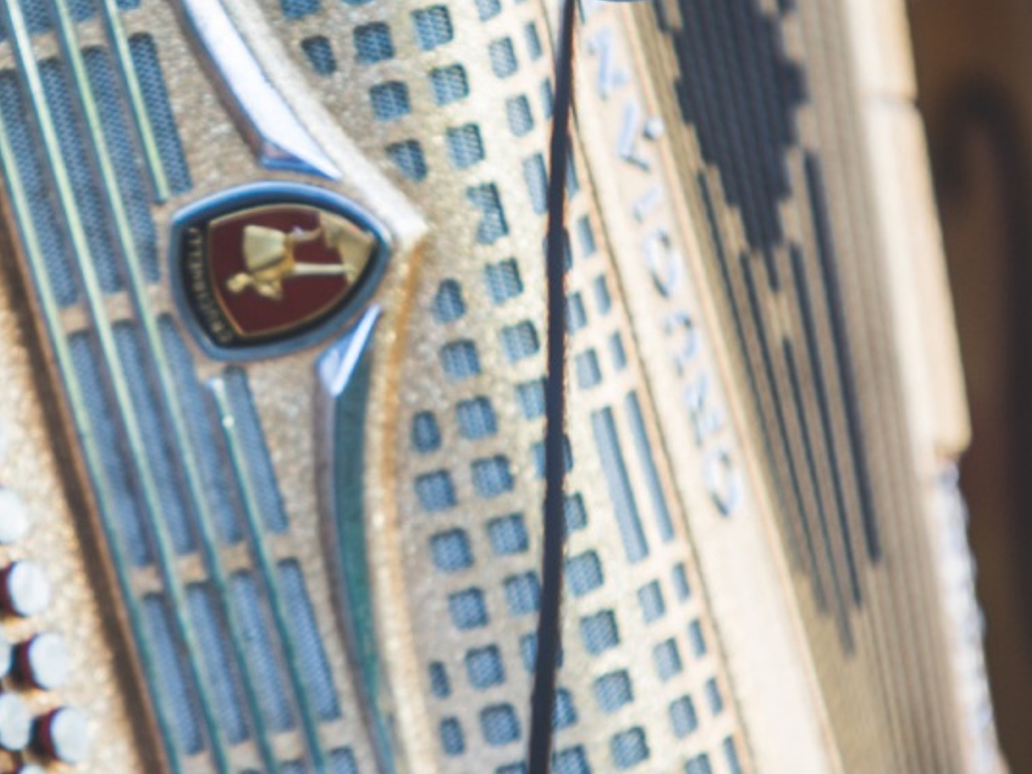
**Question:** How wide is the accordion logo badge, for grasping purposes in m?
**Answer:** about 0.057m

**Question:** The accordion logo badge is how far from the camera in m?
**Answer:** about 0.898m

